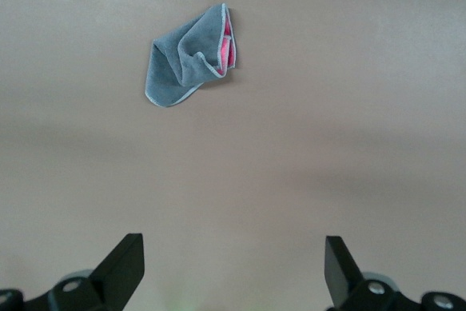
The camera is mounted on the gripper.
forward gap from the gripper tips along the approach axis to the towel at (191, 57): 12.2in
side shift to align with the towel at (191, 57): 3.3in left
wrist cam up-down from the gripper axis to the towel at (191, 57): 5.2in up
